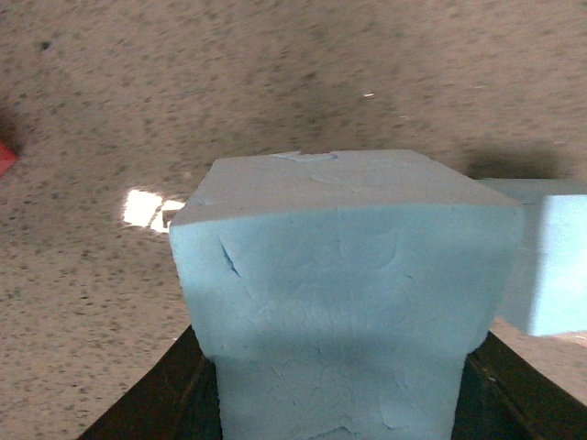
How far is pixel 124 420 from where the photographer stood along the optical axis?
0.186 feet

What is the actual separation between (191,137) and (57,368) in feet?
0.44

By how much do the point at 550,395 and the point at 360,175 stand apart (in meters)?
0.05

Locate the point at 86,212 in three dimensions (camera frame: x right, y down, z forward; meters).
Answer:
(-0.095, -0.006, 0.168)

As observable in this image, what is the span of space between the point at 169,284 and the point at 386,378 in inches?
5.35

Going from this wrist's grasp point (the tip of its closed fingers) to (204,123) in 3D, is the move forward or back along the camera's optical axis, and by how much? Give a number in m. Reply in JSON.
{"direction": "forward", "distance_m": 0.067}

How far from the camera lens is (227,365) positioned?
0.07 m

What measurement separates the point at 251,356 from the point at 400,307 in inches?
1.12

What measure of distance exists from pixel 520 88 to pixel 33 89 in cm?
23.3

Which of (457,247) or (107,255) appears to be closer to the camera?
(457,247)

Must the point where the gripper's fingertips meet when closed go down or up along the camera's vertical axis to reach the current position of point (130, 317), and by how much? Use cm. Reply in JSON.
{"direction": "down", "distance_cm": 2.8}

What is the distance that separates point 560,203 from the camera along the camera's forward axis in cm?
13.5

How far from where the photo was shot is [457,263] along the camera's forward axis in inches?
2.49

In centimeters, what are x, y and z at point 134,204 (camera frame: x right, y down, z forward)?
(-7.4, -1.0, 17.0)

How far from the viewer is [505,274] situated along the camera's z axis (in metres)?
0.07

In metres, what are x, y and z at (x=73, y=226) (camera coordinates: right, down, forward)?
(-0.102, 0.001, 0.168)

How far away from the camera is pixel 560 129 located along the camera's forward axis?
0.649 ft

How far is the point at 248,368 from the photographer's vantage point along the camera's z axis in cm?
6.8

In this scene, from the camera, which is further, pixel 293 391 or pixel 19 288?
pixel 19 288

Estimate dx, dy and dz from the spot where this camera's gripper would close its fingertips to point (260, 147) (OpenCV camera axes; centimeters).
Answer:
(-2.6, -5.6, 7.3)

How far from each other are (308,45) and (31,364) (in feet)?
0.67

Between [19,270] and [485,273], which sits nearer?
[485,273]

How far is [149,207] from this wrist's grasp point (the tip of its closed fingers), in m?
0.11

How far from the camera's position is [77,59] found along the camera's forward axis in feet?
0.51

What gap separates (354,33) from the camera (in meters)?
0.17
